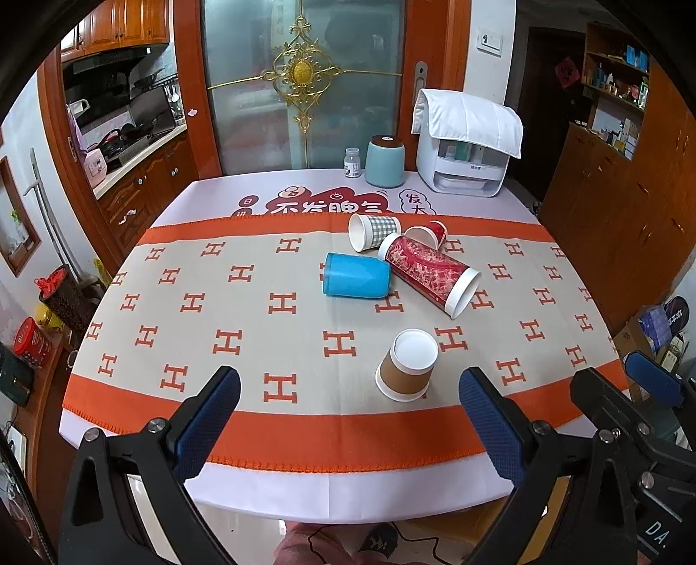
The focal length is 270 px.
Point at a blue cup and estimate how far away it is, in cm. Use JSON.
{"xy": [349, 275], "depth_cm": 43.3}
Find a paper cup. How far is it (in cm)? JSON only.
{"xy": [402, 377], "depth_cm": 31.2}
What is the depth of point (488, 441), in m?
0.08
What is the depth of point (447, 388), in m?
0.36
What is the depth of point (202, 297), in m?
0.47
